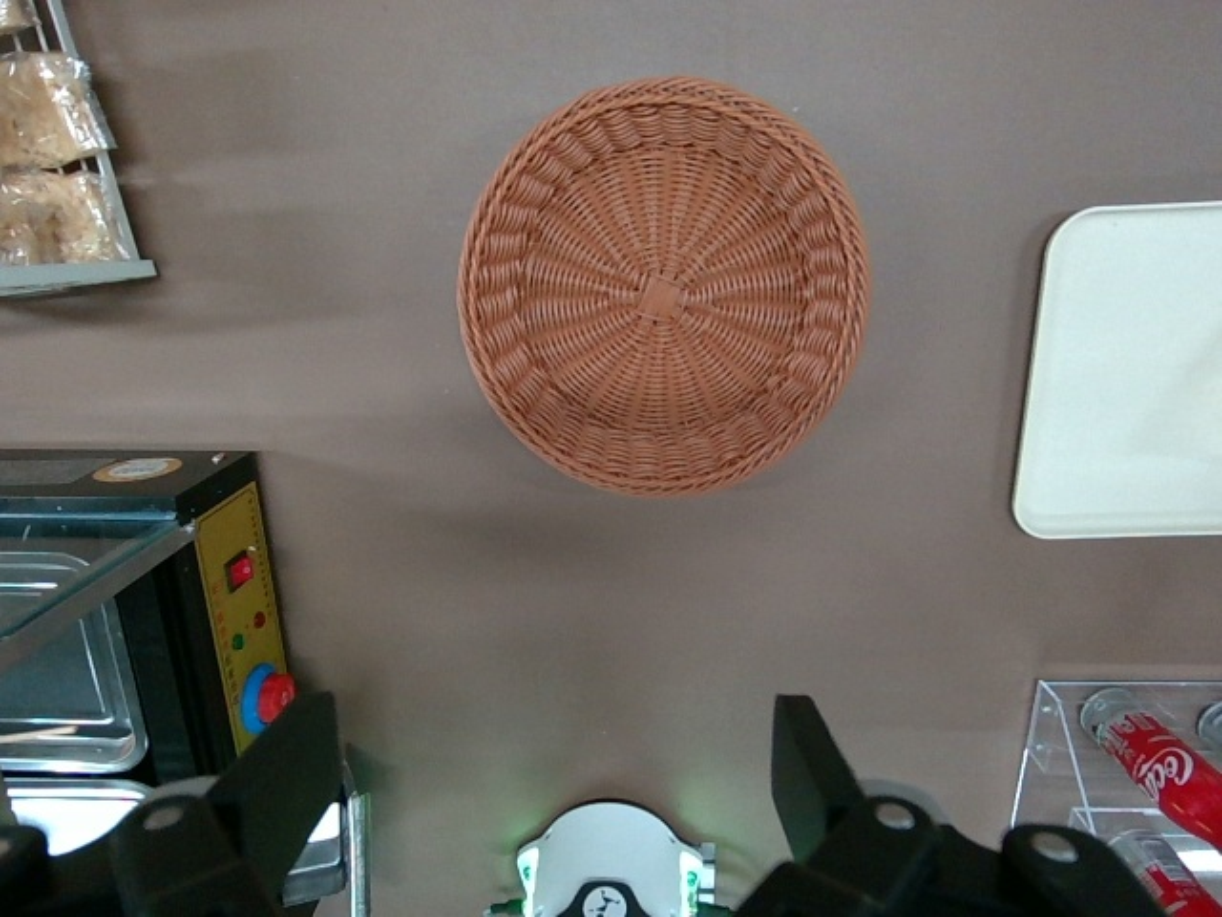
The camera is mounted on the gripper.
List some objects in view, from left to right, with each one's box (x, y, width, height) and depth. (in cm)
- metal baking tray: [0, 550, 147, 224], 58.9 cm
- black toaster oven: [0, 451, 294, 336], 55.3 cm
- round wicker basket: [458, 78, 411, 417], 56.8 cm
- clear plastic bin: [1012, 680, 210, 216], 70.6 cm
- white rectangular tray: [1014, 203, 208, 336], 59.9 cm
- red Coca-Cola bottle: [1081, 688, 141, 160], 58.8 cm

